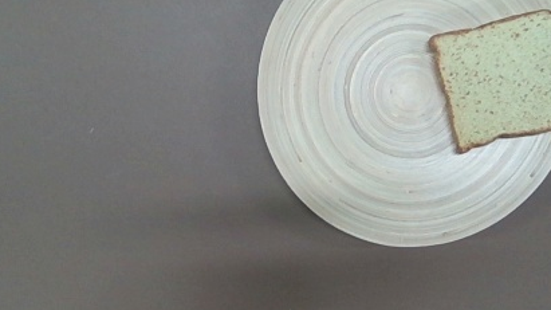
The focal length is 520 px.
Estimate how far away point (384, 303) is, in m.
0.557
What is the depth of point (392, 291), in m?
0.556
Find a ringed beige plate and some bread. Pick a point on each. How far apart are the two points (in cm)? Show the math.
Ringed beige plate: at (353, 106), depth ≈ 51.6 cm
Bread: at (519, 75), depth ≈ 47.8 cm
Difference across the image ≈ 15.3 cm
Depth difference = 51.6 − 47.8 = 3.8 cm
Distance = √(difference across the image² + depth difference²) = √(15.3² + 3.8²) = 15.8 cm
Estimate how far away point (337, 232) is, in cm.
54.7
